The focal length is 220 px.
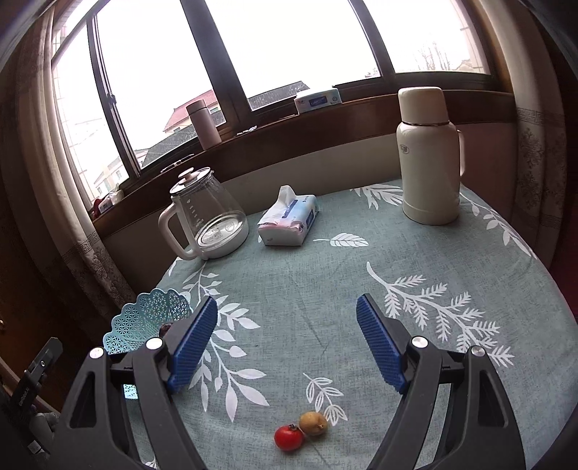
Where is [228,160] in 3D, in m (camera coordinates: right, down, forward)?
(-0.176, -0.236, 0.626)

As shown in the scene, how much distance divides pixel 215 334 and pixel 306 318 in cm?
14.9

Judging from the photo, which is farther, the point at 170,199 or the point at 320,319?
the point at 170,199

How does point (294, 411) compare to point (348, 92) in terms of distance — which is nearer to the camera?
point (294, 411)

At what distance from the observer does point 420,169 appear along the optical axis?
0.315 metres

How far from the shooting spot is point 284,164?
62.1 centimetres

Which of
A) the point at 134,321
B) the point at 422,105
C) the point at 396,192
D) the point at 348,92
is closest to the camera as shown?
the point at 422,105

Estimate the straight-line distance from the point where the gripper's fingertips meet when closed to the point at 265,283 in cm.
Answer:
24.8

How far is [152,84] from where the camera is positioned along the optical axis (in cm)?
61.2

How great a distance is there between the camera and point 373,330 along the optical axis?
0.091m

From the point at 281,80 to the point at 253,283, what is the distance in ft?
2.179

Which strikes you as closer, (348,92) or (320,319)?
(320,319)

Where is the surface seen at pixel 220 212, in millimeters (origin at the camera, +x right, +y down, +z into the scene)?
(-151, -58, 485)

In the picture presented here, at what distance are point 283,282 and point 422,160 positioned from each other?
0.310m

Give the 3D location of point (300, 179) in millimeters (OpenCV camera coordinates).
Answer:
(38, -174, 639)

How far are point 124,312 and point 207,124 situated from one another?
1.836 feet

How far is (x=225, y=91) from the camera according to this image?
0.630 metres

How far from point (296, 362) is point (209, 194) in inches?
14.76

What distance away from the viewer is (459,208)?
348 millimetres

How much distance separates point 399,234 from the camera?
0.357m

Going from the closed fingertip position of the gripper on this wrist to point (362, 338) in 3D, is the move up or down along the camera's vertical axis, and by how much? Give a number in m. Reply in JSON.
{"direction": "down", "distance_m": 0.085}

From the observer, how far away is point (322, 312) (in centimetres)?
29.3

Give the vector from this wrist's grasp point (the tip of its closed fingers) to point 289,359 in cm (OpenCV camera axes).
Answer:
(0.3, 11.5, 12.0)

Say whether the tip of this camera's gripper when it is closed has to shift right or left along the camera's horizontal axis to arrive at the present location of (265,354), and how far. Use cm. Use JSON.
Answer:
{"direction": "left", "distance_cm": 3.0}

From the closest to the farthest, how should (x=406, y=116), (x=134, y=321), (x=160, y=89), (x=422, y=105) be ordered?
(x=422, y=105)
(x=406, y=116)
(x=134, y=321)
(x=160, y=89)

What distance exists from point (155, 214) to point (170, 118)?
38.6cm

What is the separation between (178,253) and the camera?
460 millimetres
